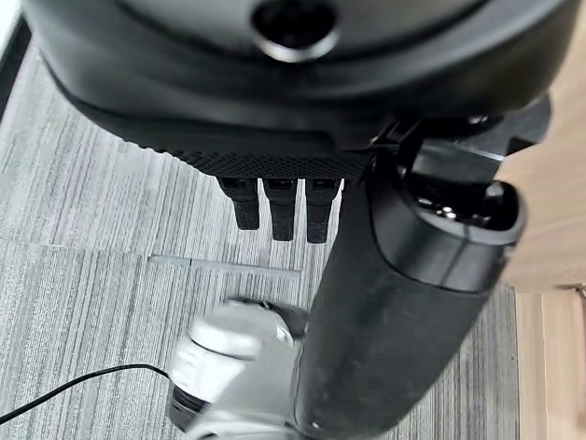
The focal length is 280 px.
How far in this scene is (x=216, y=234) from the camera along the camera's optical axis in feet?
2.01

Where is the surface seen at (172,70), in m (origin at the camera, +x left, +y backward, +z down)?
(0.020, -0.049, -0.025)

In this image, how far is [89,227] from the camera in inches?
23.10

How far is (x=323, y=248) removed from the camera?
628 mm

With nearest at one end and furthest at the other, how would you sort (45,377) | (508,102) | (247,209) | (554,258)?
(508,102)
(247,209)
(554,258)
(45,377)

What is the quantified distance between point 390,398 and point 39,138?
0.81m

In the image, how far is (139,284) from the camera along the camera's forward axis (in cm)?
57.2

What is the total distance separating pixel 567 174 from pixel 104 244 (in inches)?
28.93

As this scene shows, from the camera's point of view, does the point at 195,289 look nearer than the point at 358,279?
No

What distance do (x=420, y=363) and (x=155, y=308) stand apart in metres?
0.60

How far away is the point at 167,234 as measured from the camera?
1.971ft

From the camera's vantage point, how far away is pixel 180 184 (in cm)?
62.7

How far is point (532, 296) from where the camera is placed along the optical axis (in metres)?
0.60

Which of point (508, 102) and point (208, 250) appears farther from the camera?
point (208, 250)

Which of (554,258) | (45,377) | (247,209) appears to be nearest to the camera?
(247,209)

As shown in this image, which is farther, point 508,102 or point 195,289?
point 195,289

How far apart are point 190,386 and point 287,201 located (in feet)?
0.61

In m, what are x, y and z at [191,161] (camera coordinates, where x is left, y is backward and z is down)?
(0.028, -0.081, -0.016)

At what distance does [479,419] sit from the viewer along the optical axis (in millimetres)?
576

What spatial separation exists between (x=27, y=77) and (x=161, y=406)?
74.8 centimetres

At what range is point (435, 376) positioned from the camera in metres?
0.07

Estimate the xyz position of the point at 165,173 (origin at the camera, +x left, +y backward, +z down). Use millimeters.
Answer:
(274, -629, -100)

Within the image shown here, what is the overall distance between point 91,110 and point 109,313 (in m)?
0.62
